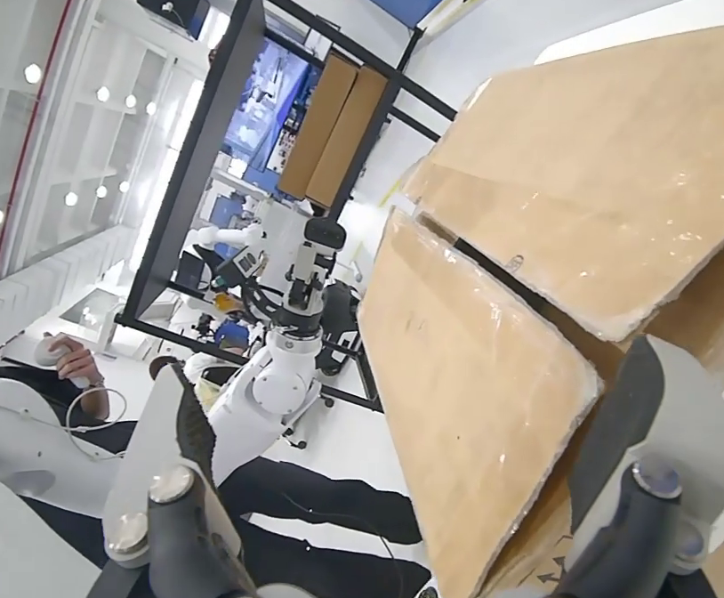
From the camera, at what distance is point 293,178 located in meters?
0.972

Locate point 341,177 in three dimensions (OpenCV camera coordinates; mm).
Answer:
(-46, -258, 972)

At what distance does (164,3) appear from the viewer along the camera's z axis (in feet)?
10.116

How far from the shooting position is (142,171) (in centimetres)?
542.6

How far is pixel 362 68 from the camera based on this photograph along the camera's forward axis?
0.929 meters

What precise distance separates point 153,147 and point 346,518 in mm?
5375

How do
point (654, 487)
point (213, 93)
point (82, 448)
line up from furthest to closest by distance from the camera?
point (213, 93)
point (82, 448)
point (654, 487)

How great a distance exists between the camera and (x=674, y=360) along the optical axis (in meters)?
0.082

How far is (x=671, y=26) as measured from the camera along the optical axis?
421mm

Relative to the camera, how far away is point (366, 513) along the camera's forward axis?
108.9 cm

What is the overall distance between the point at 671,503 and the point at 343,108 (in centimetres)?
98.5

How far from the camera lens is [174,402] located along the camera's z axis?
10.7cm

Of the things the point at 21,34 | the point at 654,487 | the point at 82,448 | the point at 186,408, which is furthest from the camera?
the point at 21,34

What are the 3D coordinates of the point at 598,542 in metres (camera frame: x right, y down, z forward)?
(0.038, 0.040, 0.064)

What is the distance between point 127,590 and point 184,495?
18mm

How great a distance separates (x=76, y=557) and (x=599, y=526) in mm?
493

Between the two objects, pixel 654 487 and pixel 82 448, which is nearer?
pixel 654 487

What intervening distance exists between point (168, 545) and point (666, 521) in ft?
0.269

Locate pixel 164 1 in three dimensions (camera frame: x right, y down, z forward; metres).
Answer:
(-1.342, -2.007, 3.079)

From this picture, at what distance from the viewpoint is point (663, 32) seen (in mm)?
428

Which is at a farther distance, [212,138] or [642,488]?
[212,138]

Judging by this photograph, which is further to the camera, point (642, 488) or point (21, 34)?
point (21, 34)

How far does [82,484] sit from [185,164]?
0.613 meters
